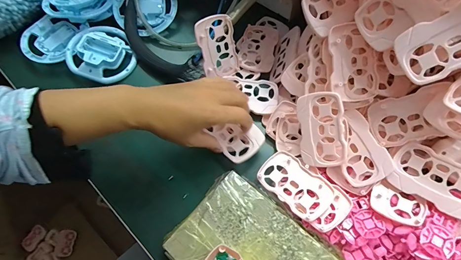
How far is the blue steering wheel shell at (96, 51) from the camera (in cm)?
44.9
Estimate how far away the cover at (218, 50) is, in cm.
40.0
